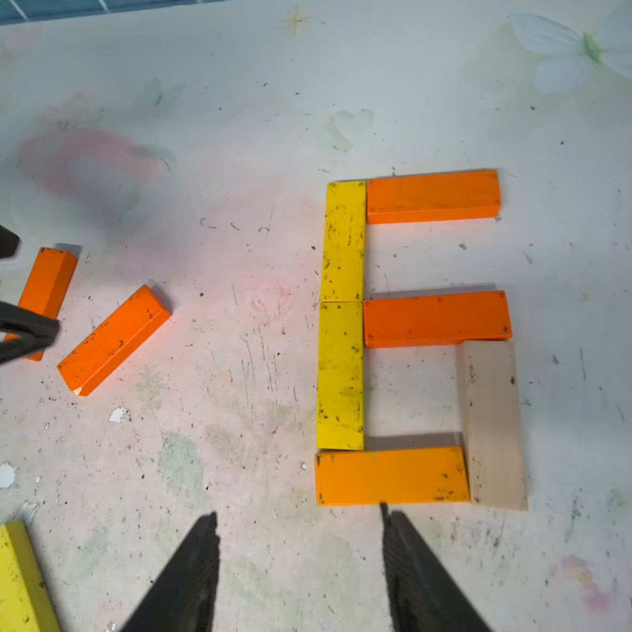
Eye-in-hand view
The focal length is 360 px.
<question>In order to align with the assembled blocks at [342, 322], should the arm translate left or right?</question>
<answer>For the assembled blocks at [342, 322], it's right.</answer>
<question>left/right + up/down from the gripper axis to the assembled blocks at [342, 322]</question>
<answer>It's 3.4 centimetres right and 2.3 centimetres down in the gripper's frame.</answer>
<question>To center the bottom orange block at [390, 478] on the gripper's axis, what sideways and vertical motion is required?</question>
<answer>Shift 5.8 centimetres right and 8.5 centimetres down.</answer>
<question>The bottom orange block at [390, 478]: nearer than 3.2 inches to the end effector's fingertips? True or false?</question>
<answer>false</answer>
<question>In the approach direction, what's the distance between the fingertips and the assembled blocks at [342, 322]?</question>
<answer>The assembled blocks at [342, 322]: 15.7 centimetres.</answer>
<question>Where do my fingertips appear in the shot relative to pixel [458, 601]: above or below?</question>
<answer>In the shot, the fingertips are above pixel [458, 601].</answer>
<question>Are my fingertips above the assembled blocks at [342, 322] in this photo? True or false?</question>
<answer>False.</answer>
